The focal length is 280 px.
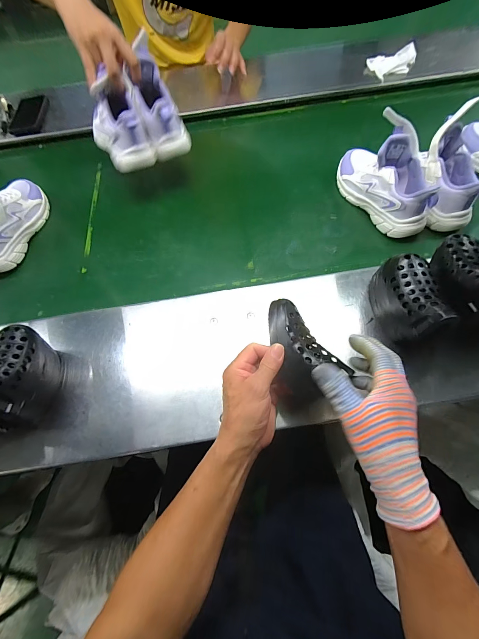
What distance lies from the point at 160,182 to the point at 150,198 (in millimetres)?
63

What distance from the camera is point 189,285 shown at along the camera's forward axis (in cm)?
53.3

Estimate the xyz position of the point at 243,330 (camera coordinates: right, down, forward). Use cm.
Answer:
(0.6, 1.8, 45.1)

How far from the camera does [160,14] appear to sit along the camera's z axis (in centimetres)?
77.3

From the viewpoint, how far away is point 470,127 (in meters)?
0.614

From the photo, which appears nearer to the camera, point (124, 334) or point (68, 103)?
point (124, 334)

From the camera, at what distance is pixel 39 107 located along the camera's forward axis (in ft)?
2.594

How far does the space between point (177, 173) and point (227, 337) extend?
0.476 meters

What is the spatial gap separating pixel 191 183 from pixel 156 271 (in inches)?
10.49

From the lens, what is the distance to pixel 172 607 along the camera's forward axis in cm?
25.6

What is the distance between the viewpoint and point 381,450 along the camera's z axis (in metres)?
0.256

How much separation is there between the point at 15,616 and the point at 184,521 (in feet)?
3.738

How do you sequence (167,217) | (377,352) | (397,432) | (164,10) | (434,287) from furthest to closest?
1. (164,10)
2. (167,217)
3. (434,287)
4. (377,352)
5. (397,432)

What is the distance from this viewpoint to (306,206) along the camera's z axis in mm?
591

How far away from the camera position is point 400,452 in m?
0.256

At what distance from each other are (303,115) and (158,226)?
0.506 m

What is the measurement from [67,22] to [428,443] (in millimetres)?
1058

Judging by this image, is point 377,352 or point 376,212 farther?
point 376,212

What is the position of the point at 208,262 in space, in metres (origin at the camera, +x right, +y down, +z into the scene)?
(-0.061, -0.114, 0.553)

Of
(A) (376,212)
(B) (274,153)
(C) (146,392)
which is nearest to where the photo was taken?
(C) (146,392)

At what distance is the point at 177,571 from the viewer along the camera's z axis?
0.264m

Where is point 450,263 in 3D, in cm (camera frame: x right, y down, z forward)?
(28.4, -7.6, 37.4)

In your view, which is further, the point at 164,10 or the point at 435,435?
the point at 164,10
